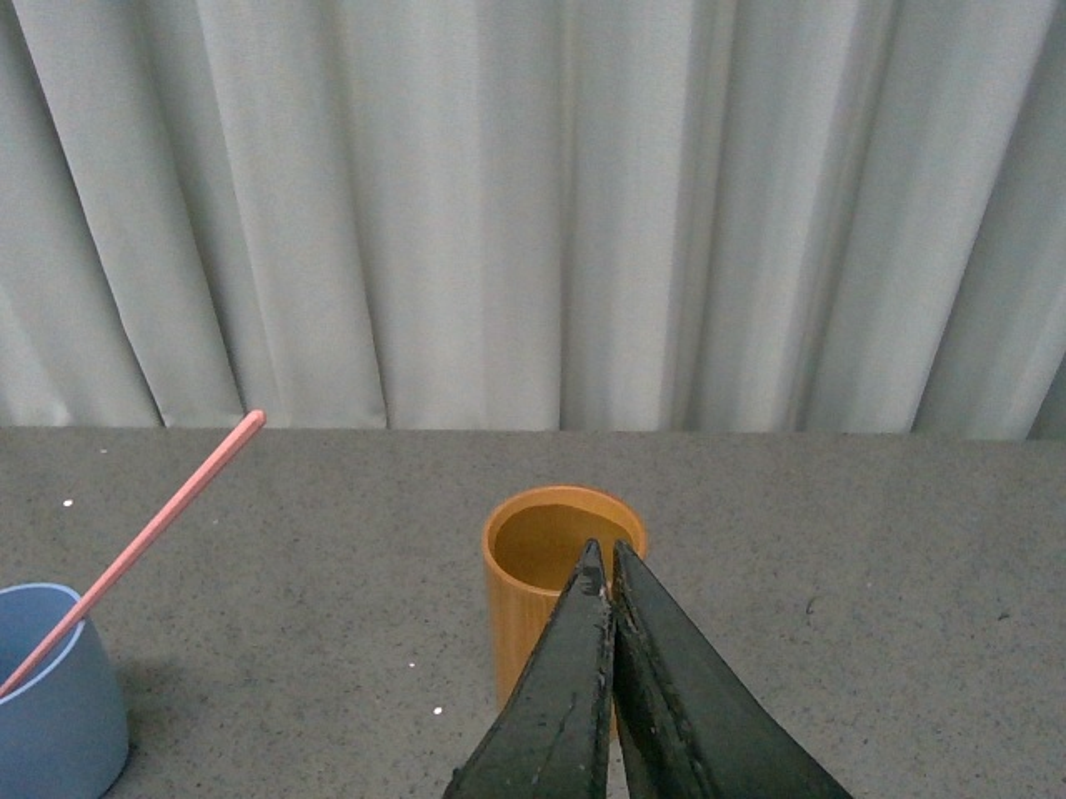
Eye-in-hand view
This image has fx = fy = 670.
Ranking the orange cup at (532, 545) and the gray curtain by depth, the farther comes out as the gray curtain.
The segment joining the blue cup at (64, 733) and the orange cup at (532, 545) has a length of 24.0 cm.
